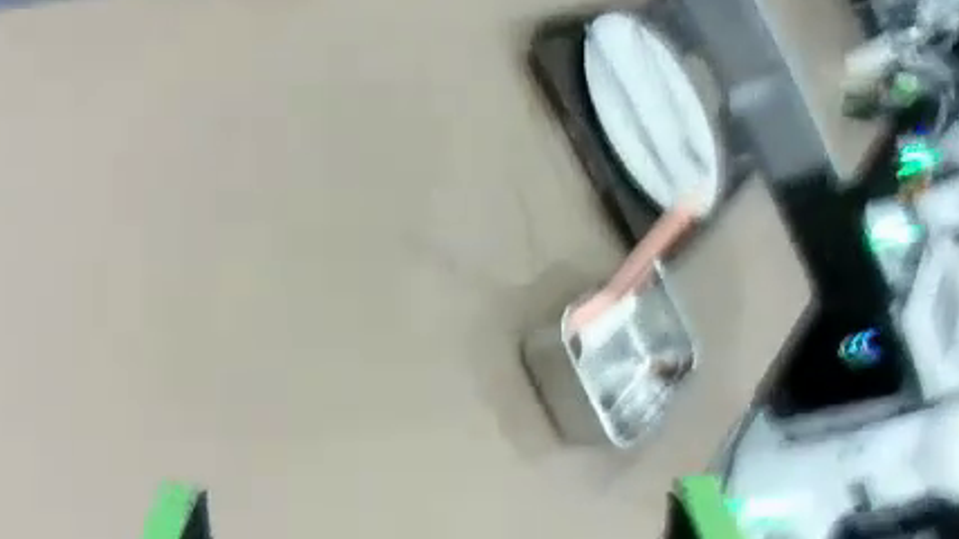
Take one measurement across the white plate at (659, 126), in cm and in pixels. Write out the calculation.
Physical size ≈ 24.6 cm
Edge pixels: (602, 15), (695, 202)
Apparent size = √((695 - 602)² + (202 - 15)²) = 209 px
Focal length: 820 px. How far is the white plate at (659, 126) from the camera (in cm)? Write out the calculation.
Depth = focal length · physical size / apparent size = 820 · 24.6 / 209 = 96.5 cm
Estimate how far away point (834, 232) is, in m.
1.912
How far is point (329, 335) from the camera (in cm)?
54.2
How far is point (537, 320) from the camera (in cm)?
69.1
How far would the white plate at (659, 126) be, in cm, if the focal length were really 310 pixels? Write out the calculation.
Depth = focal length · physical size / apparent size = 310 · 24.6 / 209 = 36.5 cm
